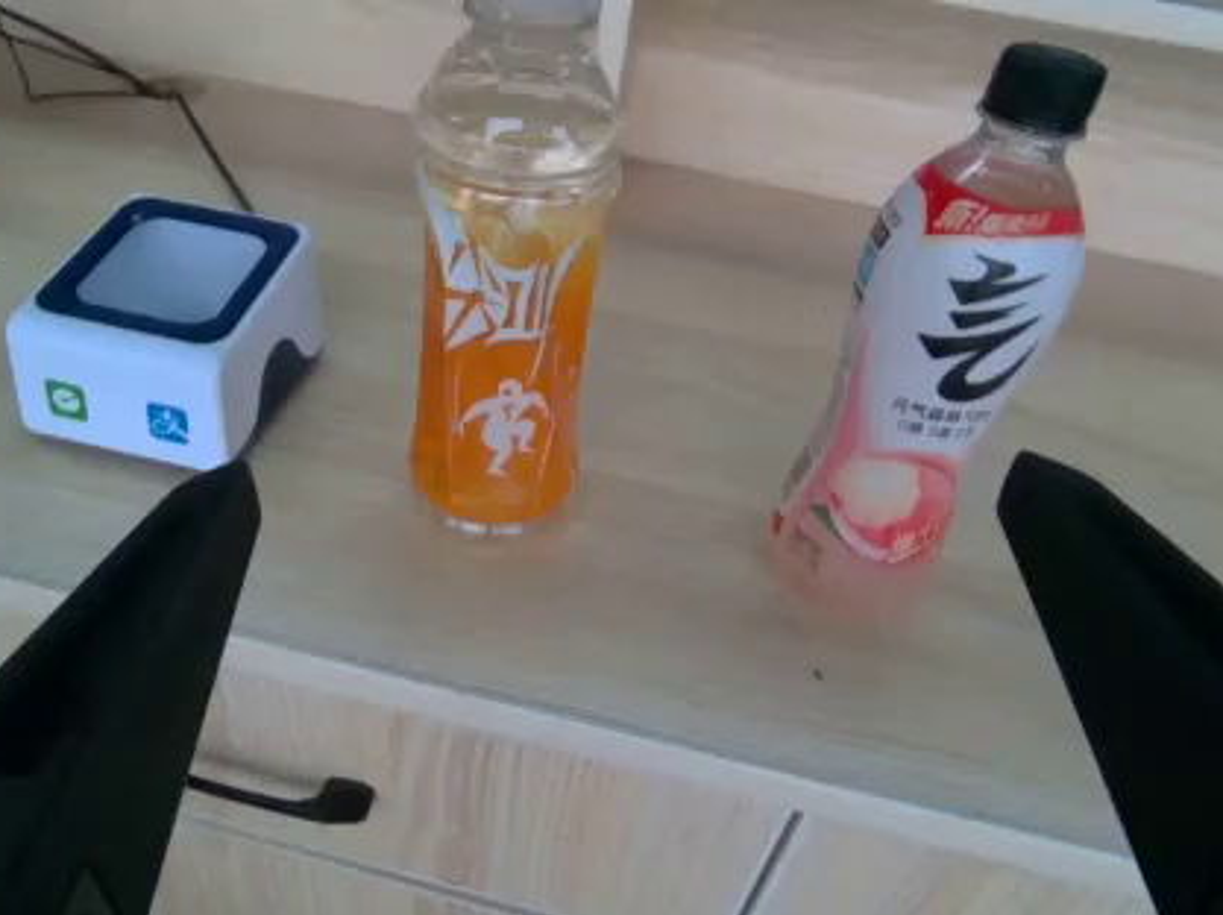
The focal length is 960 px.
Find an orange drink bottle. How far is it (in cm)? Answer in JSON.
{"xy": [505, 294], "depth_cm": 31.3}
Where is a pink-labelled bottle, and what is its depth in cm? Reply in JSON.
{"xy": [934, 332], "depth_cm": 28.1}
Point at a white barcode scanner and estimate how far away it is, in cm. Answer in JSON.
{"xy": [159, 332], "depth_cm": 38.1}
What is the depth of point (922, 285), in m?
0.277
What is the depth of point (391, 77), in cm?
67.5
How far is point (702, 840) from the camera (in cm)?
36.0
